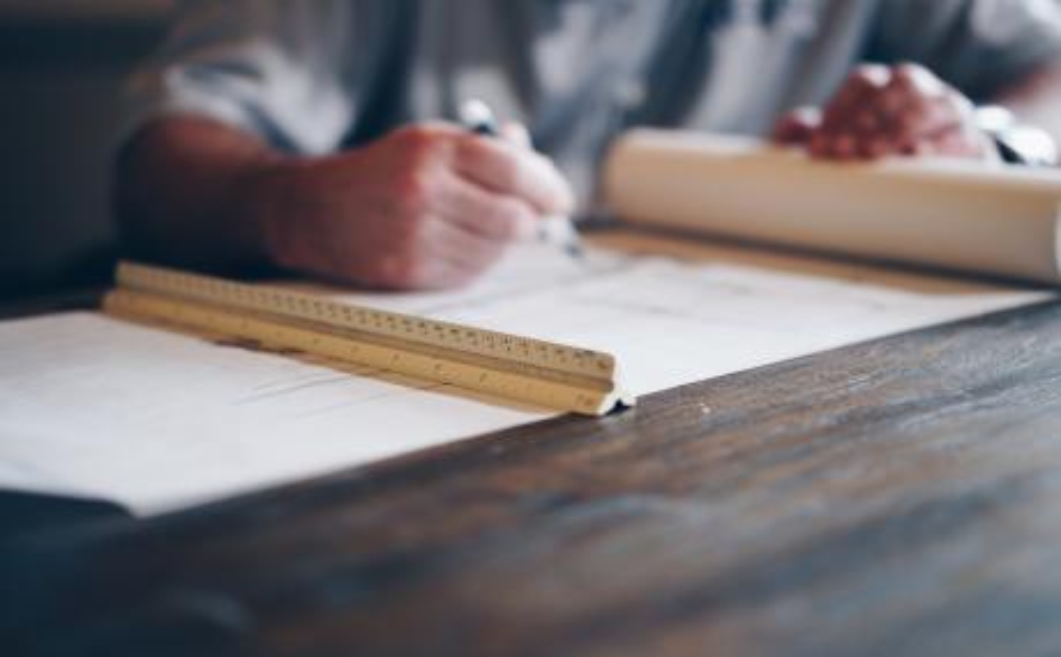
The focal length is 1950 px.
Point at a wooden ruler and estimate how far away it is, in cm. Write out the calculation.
Pixel: (372, 337)
Opposite edges: (118, 287), (630, 402)
Size in pixels = sqrt((630 - 118)**2 + (402 - 287)**2) = 525 px
True size ~ 20.9 cm
Distance from the camera = focal length * true size / size in pixels = 1950 * 20.9 / 525 = 77.6 cm
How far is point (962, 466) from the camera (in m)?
0.66
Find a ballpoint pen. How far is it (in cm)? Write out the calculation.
Pixel: (547, 224)
Opposite edges: (467, 102), (577, 257)
Size in pixels = sqrt((577 - 467)**2 + (257 - 102)**2) = 190 px
True size ~ 9.9 cm
Distance from the camera = focal length * true size / size in pixels = 1950 * 9.9 / 190 = 101.6 cm
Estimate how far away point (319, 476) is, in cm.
66.0
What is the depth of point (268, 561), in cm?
60.4
